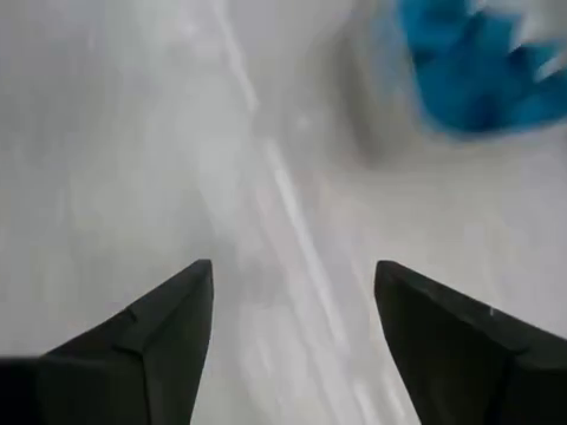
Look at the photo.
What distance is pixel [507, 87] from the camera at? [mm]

That's 294 mm.

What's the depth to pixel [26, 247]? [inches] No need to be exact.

Approximately 10 in.

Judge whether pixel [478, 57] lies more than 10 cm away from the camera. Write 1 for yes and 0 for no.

1

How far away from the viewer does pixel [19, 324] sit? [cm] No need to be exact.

It's 24 cm away.

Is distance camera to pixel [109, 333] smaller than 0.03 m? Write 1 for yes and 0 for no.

0

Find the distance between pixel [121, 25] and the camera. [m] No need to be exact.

About 0.28 m from the camera.

